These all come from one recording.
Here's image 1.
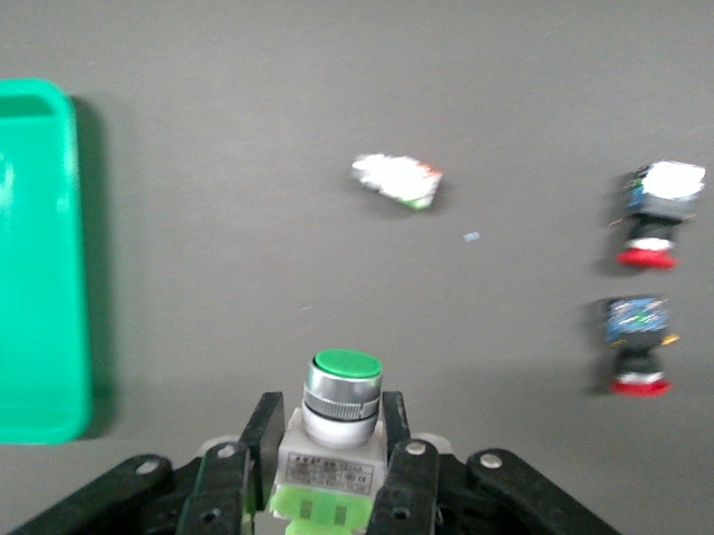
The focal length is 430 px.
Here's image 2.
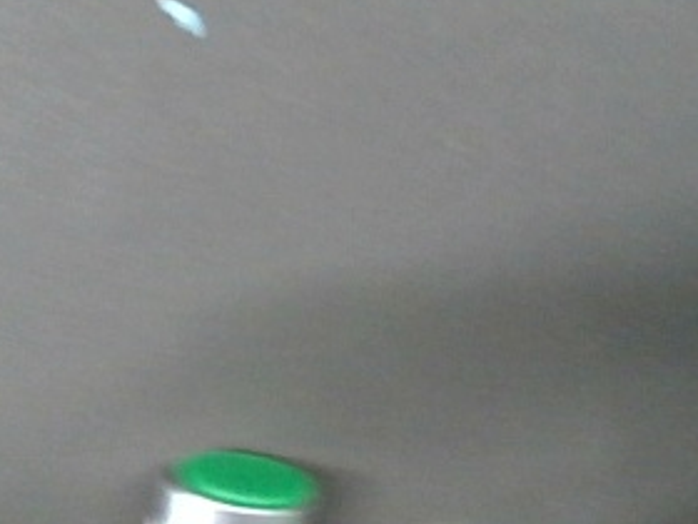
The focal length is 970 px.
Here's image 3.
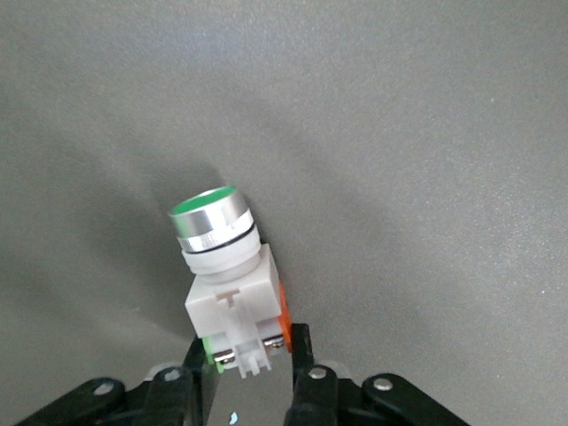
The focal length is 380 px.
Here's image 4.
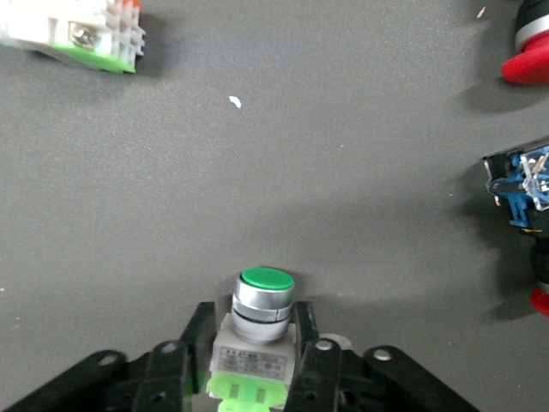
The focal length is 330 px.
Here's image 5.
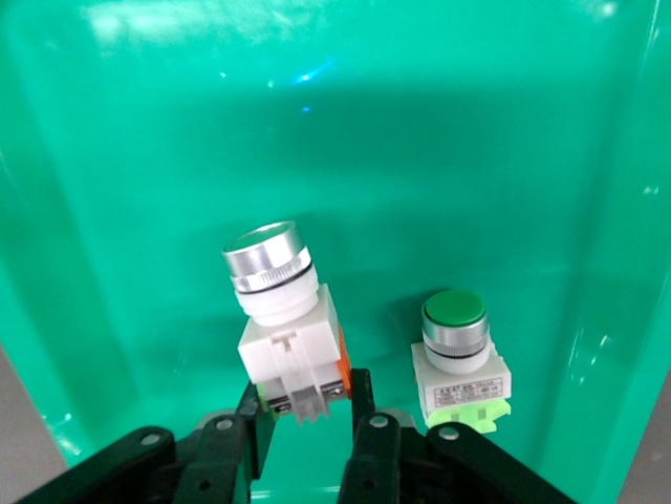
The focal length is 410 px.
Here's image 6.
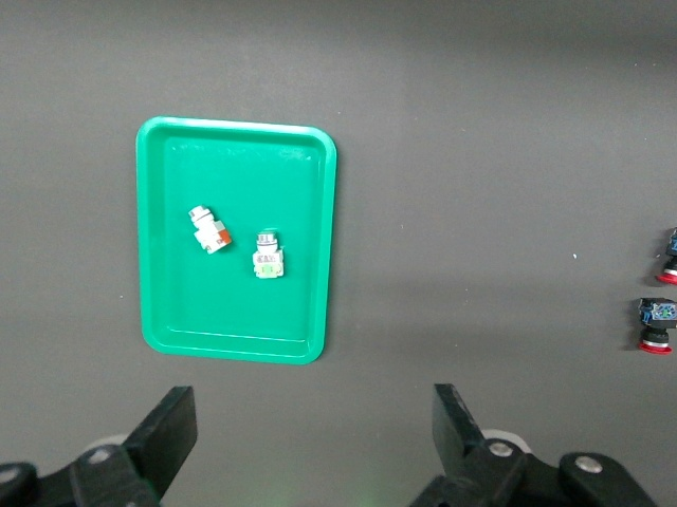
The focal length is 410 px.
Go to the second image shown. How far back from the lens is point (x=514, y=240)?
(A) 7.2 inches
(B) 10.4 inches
A
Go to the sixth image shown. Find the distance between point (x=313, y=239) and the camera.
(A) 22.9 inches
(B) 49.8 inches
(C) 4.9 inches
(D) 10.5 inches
A
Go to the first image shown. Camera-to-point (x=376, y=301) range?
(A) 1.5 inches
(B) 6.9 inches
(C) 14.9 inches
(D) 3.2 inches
C
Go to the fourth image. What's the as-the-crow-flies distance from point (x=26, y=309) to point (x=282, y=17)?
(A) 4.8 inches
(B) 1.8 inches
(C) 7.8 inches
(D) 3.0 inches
C
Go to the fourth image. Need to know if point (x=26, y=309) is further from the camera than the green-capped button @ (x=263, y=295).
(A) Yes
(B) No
A
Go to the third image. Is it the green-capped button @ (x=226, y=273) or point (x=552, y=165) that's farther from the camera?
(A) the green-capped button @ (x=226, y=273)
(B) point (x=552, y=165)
B
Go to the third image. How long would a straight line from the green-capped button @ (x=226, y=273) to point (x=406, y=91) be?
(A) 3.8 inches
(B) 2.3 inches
A
